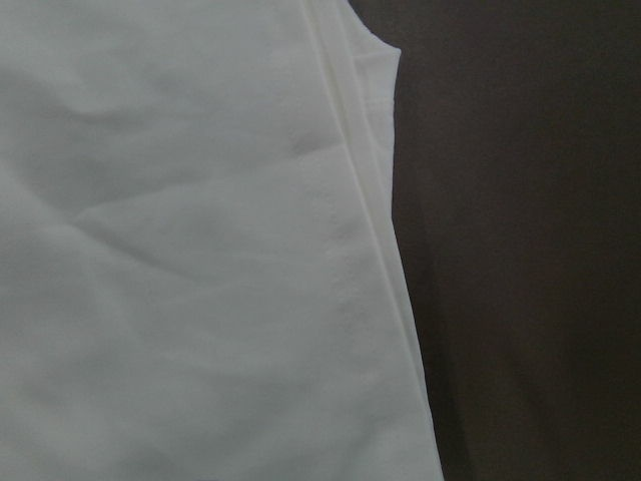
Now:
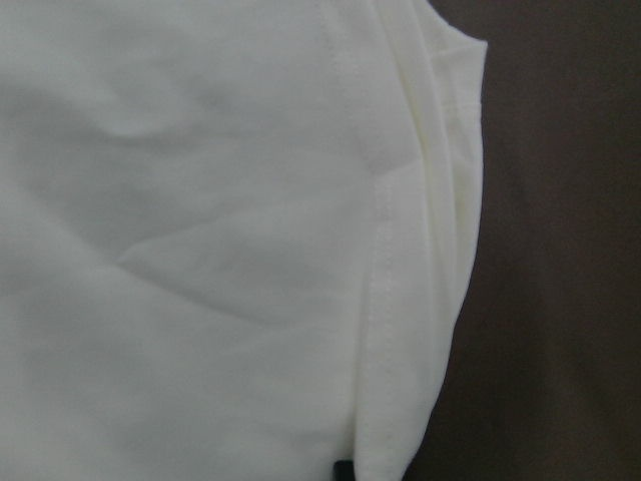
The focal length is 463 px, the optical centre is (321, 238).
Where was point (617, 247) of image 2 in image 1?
[540, 213]
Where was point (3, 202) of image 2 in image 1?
out of view
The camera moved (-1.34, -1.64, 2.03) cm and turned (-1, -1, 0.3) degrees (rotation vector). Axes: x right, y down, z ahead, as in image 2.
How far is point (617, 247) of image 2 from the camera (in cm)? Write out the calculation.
Match in image 1: (540, 213)
Lens distortion: small
Corrected for the turn = (540, 213) rotated by (1, 1, -0.3) degrees = (550, 203)
Parallax in x = 550 − 617 = -67 px
Pixels from centre = 550 − 321 = 229 px
Depth = (focal length × move right − pixels from centre × move ahead) / parallax = (463 × (-1.34) − 229 × 2.03) / (-67) = (-620.42 − 464.87) / (-67) = -1085.29 / (-67) = 16.2 cm
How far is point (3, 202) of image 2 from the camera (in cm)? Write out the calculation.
Match in image 1: out of view, so can't triangulate
Estimated depth ≈ 16.4 cm
